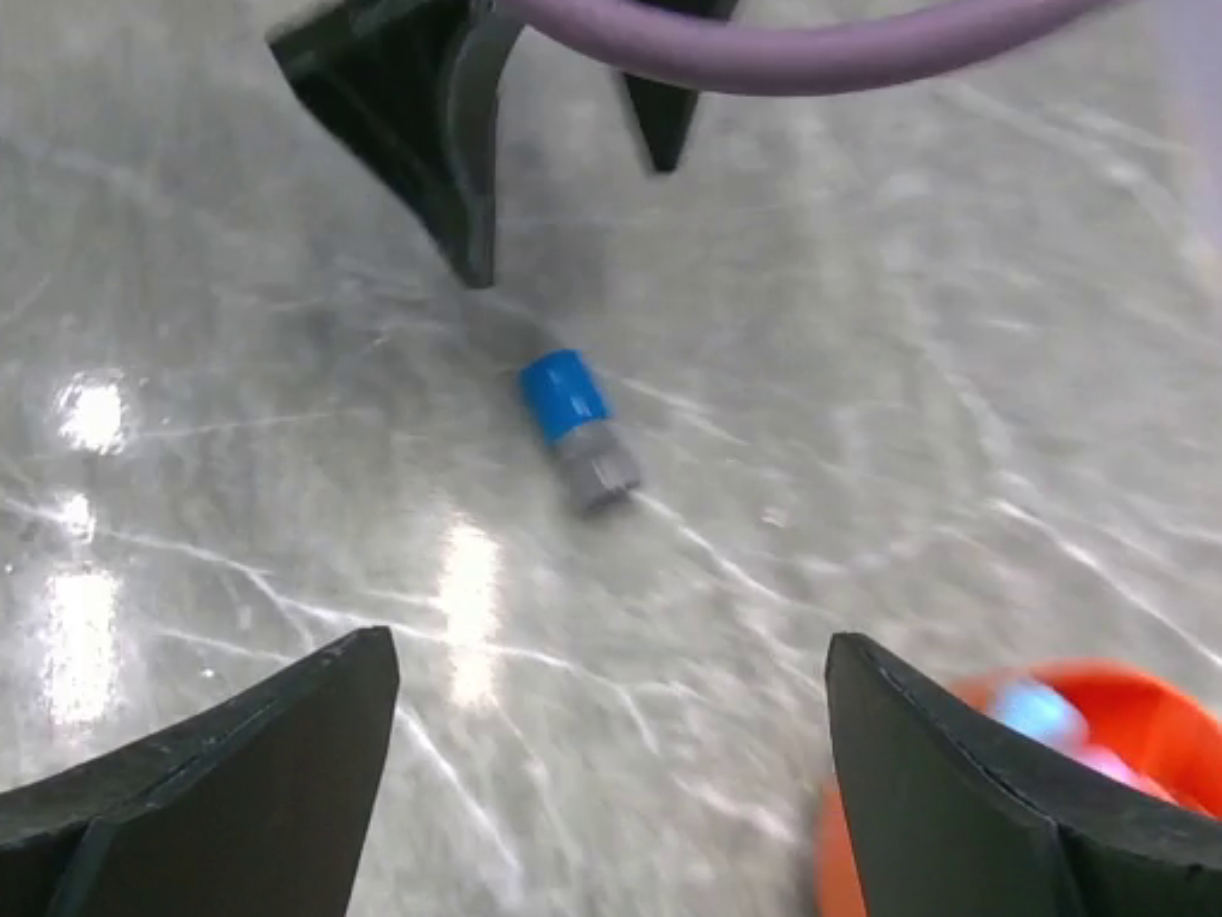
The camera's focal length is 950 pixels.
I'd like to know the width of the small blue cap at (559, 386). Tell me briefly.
2.7 cm
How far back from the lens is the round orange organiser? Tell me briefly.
It's 33.3 cm away.
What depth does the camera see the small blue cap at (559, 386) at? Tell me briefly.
Roughly 37.0 cm from the viewpoint.
